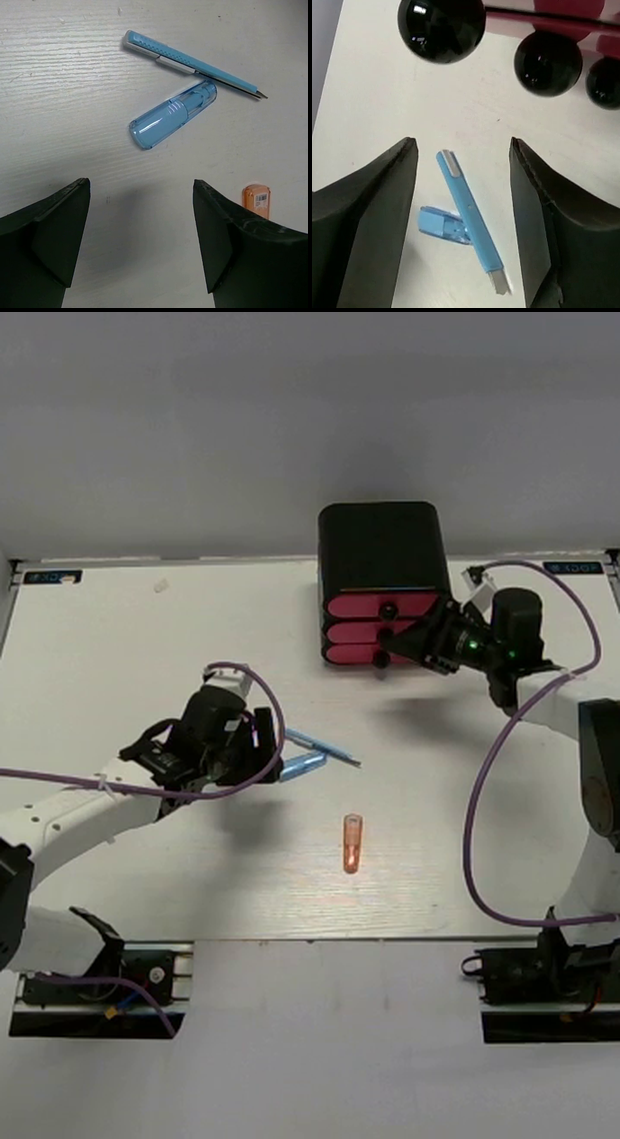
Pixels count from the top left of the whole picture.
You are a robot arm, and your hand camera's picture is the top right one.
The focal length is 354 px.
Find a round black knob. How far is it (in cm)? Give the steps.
Position in the image: (443, 19)
Edges: (398, 7), (483, 33)
Apparent size = √((483 - 398)² + (33 - 7)²) = 89 px
Physical size ≈ 2.8 cm
Distance = focal length × physical size / apparent size = 354 × 2.8 / 89 = 11.1 cm
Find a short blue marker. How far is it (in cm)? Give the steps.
Position in the image: (440, 224)
Edges: (441, 239), (449, 212)
Apparent size = √((449 - 441)² + (239 - 212)²) = 28 px
Physical size ≈ 2.6 cm
Distance = focal length × physical size / apparent size = 354 × 2.6 / 28 = 32.9 cm
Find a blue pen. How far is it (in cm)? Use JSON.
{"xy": [473, 221], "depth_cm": 31.0}
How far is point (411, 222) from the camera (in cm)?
40.5
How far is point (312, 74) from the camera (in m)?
0.774
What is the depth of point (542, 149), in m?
0.272
